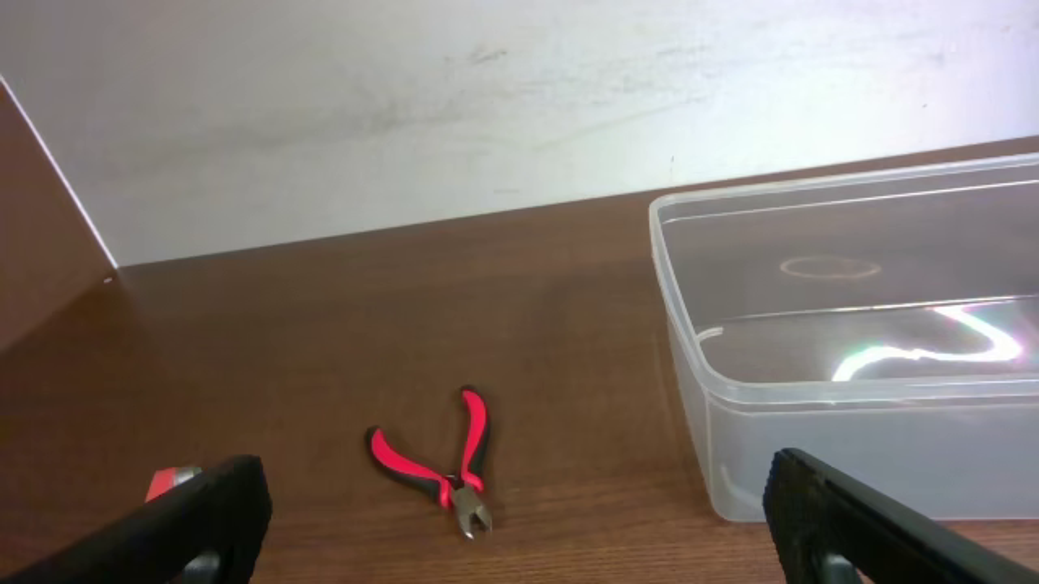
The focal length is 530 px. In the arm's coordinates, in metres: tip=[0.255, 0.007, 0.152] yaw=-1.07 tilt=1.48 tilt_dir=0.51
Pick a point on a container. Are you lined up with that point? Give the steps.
Container: at (849, 283)
Going straight down, the gripper lands: below the picture
Gap right in the picture ~ 0.208 m
Gap up in the picture ~ 0.250 m
Picture right, in the arm's axes = (cos(yaw), sin(yaw)) = (cos(-1.07), sin(-1.07)) = (0.480, -0.877)
Picture up, in the arm's axes = (-sin(yaw), cos(yaw)) = (0.877, 0.480)
Move = gap right * picture right + gap up * picture up = 0.208 * (0.480, -0.877) + 0.250 * (0.877, 0.480) = (0.319, -0.062) m
Target = tip + move = (0.255, 0.007) + (0.319, -0.062) = (0.574, -0.055) m
Length of the move = sqrt(0.319**2 + (-0.062)**2) = 0.325 m
Lined up (within 0.02 m)? 0.325 >= 0.02, so no
